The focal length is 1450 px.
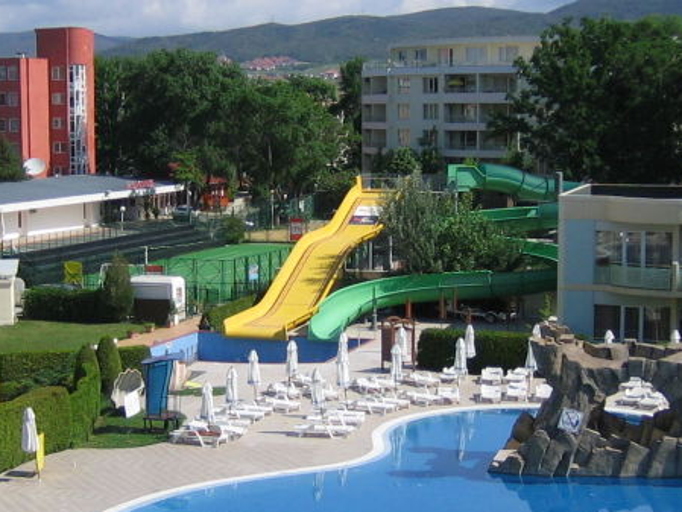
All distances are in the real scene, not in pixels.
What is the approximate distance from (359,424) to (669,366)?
715cm

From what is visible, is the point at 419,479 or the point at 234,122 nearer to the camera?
the point at 419,479

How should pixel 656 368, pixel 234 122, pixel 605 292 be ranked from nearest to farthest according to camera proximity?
pixel 656 368, pixel 605 292, pixel 234 122

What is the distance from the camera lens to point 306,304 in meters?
43.6

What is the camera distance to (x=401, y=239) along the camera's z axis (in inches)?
1848

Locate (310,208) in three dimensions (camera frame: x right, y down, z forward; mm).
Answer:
(-1596, -2442, 75763)

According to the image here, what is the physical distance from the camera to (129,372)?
99.7 ft

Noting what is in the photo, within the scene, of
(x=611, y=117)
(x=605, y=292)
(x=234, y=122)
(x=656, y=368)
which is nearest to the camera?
(x=656, y=368)

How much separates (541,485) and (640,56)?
1336 inches

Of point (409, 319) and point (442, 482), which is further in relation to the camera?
point (409, 319)

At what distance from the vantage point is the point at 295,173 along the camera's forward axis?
77.0m

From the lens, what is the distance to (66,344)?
41.0 m

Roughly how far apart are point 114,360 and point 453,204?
20.5 meters

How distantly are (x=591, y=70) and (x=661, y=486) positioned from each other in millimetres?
34789

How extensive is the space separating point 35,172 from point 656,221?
46694 millimetres

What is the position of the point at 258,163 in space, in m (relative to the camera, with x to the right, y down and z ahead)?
(-4.40, -4.94, 77.75)

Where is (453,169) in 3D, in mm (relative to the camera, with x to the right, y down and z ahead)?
(4902, -3765, 63829)

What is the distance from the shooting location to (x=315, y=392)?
30820 millimetres

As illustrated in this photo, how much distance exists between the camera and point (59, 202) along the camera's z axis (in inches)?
2769

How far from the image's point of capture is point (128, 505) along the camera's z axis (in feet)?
79.4

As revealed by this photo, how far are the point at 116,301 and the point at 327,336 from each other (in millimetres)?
8702

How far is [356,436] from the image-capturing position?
29692 mm

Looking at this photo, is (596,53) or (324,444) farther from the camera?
(596,53)
